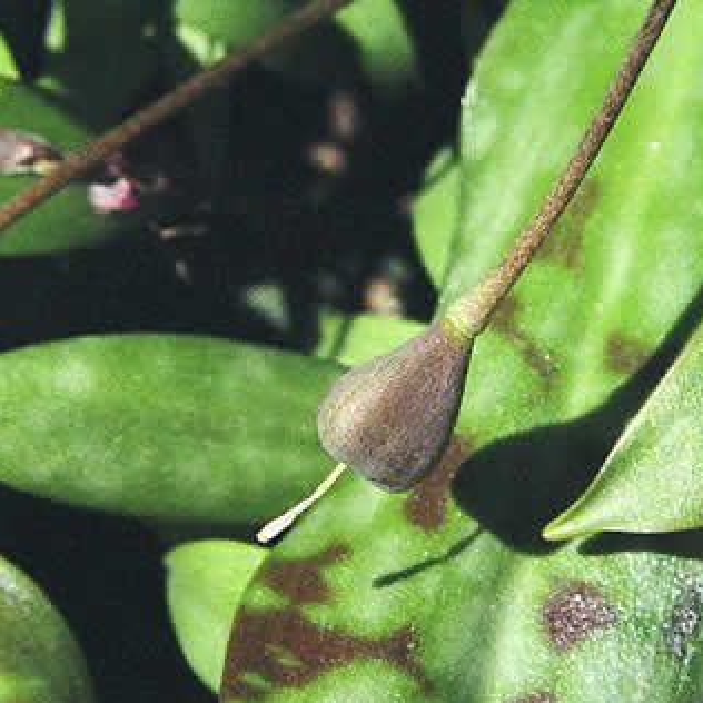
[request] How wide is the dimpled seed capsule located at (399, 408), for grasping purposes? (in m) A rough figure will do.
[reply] 0.01 metres.
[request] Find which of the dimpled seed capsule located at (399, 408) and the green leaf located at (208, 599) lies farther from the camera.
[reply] The green leaf.
